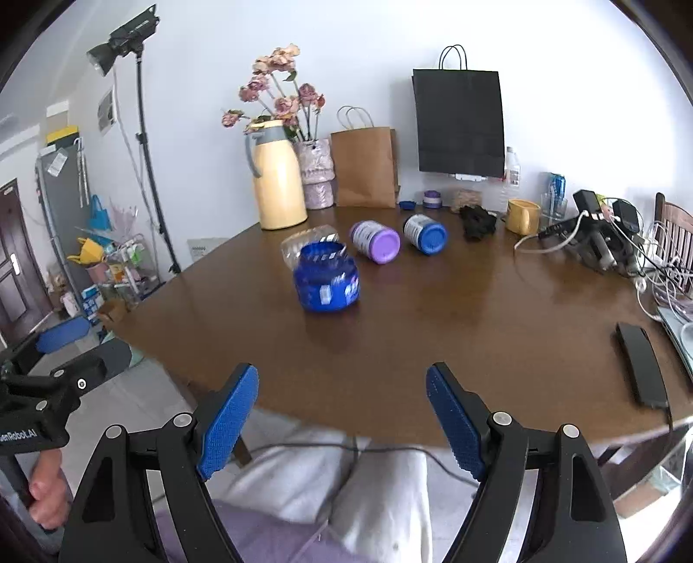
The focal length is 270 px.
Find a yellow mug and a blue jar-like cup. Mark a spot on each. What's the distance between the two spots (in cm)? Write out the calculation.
Yellow mug: at (523, 215), depth ~ 51.6 cm
Blue jar-like cup: at (325, 276), depth ~ 32.9 cm
Difference in the image plane ~ 48.6 cm
Depth difference = 51.6 - 32.9 = 18.7 cm
Distance = sqrt(difference in the image plane**2 + depth difference**2) = sqrt(48.6**2 + 18.7**2) = 52.1 cm
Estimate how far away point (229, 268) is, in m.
0.528
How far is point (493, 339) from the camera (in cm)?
28.4
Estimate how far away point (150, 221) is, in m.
1.382
